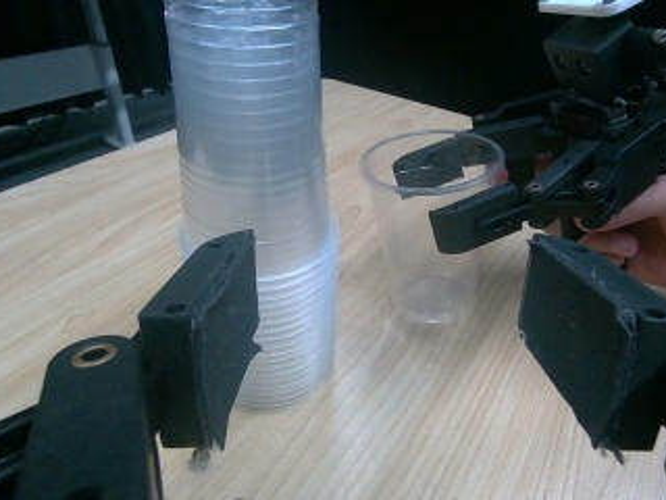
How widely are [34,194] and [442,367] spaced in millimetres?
367

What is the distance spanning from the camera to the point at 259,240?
173mm

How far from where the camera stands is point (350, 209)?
0.39 m

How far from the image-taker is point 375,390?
24.4cm

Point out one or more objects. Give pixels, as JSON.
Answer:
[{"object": "single clear cup", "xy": [427, 238]}]

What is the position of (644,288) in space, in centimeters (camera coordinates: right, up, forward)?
(5.2, -0.6, 7.4)

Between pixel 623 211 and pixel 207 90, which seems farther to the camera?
pixel 623 211

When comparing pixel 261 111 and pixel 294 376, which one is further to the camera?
pixel 294 376

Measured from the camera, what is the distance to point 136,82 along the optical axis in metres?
2.17

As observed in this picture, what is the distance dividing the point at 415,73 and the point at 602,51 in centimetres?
94.6

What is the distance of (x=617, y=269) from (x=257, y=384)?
0.17 m

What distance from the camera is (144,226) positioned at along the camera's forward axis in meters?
0.36

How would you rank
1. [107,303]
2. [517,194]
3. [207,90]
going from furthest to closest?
[107,303]
[517,194]
[207,90]

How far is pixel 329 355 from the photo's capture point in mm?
240

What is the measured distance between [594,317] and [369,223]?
302 millimetres

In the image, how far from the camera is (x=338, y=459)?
0.21 meters

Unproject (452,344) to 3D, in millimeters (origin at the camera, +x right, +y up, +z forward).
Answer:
(73, -57, 271)

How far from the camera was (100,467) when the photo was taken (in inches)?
1.99
